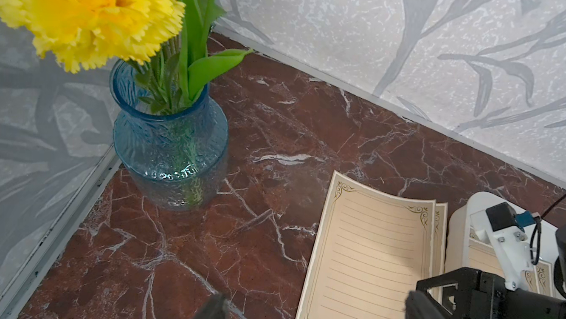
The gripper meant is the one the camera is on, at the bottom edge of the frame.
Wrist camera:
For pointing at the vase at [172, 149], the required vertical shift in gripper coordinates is down.
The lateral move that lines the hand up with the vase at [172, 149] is 15 cm to the left.
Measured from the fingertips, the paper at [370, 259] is 38 cm away.
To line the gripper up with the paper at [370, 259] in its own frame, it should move 9 cm to the right and 26 cm down.
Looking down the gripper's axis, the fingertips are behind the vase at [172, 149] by 20 cm.
